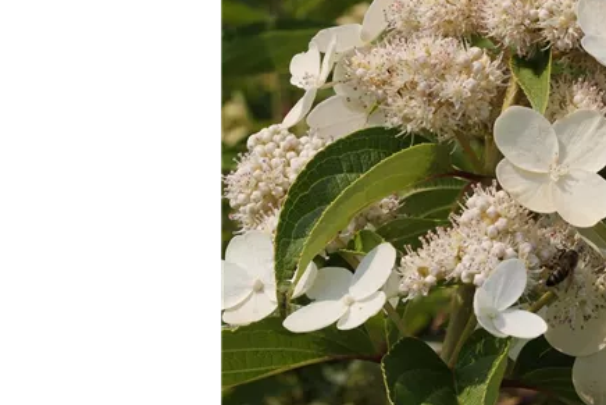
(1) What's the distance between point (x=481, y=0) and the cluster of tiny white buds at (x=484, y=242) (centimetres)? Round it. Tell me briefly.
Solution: 7 cm
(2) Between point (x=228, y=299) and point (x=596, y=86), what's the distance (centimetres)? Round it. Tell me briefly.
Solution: Close to 13 cm.
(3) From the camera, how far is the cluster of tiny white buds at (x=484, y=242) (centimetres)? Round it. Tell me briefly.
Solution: 54 cm.
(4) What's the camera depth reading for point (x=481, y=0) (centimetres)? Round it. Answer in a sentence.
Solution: The depth is 56 cm.
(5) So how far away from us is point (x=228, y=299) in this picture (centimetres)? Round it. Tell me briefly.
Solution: Close to 57 cm.
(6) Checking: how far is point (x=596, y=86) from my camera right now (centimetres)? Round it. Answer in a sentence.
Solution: The depth is 55 cm.
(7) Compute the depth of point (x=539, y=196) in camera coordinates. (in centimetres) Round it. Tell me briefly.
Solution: About 53 cm.
